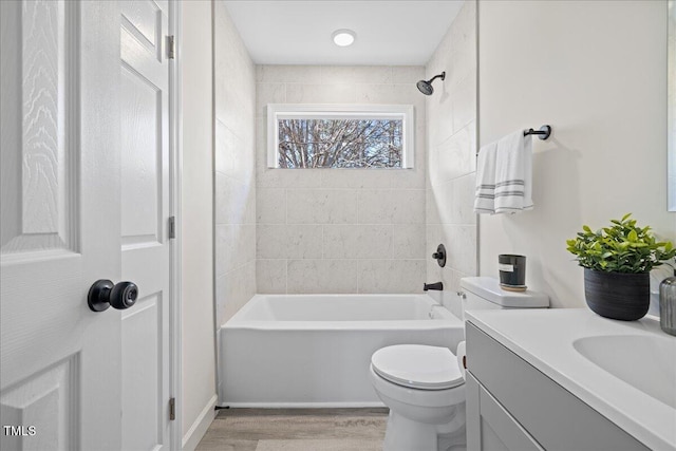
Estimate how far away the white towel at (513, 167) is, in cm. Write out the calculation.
Opposite edges: (512, 132), (514, 212)
True size ~ 32.2 cm
Apparent size = sqrt((514 - 512)**2 + (212 - 132)**2) = 80 px
Focal length ~ 330 px
Distance from the camera = focal length * true size / apparent size = 330 * 32.2 / 80 = 132.8 cm
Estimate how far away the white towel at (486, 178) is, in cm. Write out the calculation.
Opposite edges: (486, 145), (484, 213)
True size ~ 32.4 cm
Apparent size = sqrt((486 - 484)**2 + (213 - 145)**2) = 68 px
Distance from the camera = focal length * true size / apparent size = 330 * 32.4 / 68 = 157.2 cm
